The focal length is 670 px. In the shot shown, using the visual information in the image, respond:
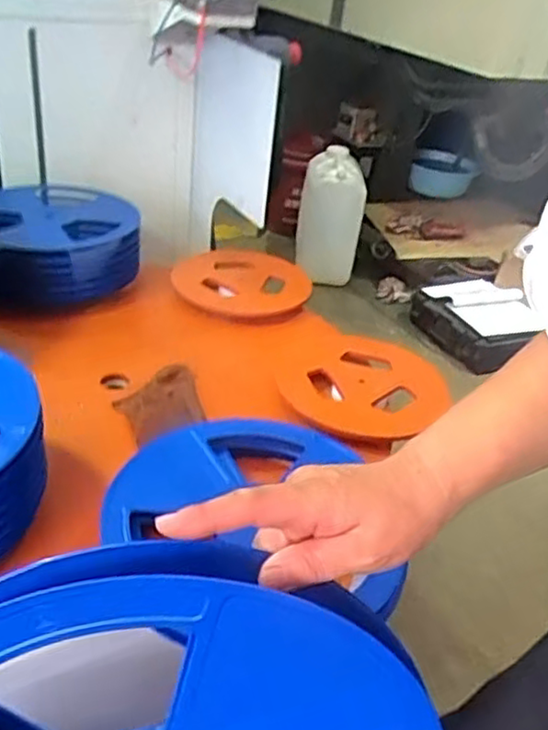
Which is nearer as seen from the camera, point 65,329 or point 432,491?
point 432,491

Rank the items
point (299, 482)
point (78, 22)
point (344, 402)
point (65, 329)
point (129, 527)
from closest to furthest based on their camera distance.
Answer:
point (299, 482) → point (129, 527) → point (344, 402) → point (65, 329) → point (78, 22)

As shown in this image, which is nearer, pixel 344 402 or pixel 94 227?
pixel 344 402

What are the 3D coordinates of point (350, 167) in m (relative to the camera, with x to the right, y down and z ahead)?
(0.288, -0.739, 2.533)

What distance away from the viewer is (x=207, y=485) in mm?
789

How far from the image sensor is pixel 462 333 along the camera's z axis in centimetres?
218.8

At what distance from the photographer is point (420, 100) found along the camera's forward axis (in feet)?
8.931

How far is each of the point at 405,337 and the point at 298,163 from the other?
880 mm

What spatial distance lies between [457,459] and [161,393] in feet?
2.305

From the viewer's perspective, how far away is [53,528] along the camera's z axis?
0.827 meters

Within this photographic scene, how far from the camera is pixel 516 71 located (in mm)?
2020

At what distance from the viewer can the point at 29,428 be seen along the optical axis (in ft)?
2.343

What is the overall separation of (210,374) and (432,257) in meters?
1.639

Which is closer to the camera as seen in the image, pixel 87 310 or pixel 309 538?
pixel 309 538

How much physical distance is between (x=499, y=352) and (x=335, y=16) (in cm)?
138.7

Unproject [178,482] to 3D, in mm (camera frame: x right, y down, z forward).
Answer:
(-110, 136, 780)

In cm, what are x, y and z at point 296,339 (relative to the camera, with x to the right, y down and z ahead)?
(4.1, -4.6, 122.7)

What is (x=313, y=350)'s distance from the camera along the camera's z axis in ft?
3.974

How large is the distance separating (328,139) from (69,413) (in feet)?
7.104

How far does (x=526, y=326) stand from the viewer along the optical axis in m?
2.133

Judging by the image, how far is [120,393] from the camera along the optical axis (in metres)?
1.066

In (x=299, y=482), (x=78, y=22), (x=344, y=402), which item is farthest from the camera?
(x=78, y=22)

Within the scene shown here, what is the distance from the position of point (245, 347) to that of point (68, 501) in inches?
17.68
